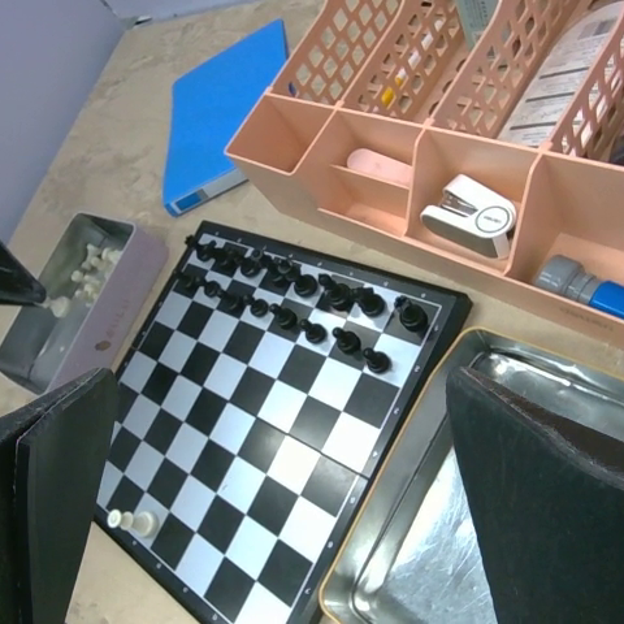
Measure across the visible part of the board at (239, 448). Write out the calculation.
Physical size ≈ 27.9 cm
Edges: (169, 590), (335, 257)
Size in pixels = √((335 - 169)² + (590 - 257)²) = 372 px
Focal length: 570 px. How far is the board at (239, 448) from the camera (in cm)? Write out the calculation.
Distance = focal length · physical size / size in pixels = 570 · 27.9 / 372 = 42.8 cm
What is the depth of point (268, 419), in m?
0.423
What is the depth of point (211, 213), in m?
0.577
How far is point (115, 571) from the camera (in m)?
0.458
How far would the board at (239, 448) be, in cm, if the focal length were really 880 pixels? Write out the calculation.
Distance = focal length · physical size / size in pixels = 880 · 27.9 / 372 = 66.0 cm
